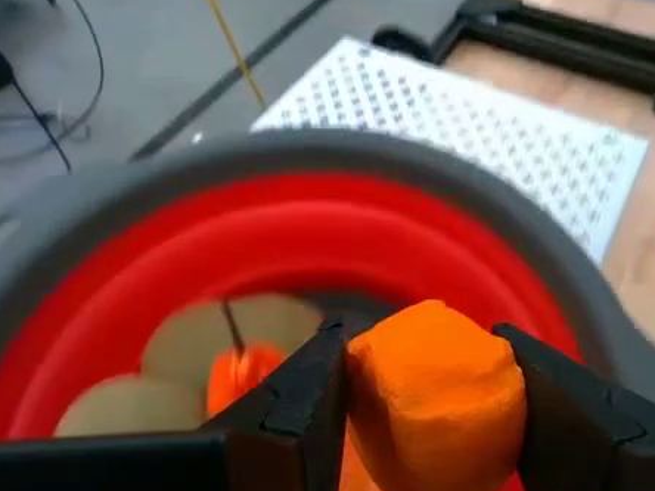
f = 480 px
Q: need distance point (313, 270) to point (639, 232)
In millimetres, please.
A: 324mm
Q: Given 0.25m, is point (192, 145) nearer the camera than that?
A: yep
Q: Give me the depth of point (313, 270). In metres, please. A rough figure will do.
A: 0.21m
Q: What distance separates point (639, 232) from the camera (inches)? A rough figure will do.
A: 15in
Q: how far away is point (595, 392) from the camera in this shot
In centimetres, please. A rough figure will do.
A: 7cm
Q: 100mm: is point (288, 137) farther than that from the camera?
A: yep
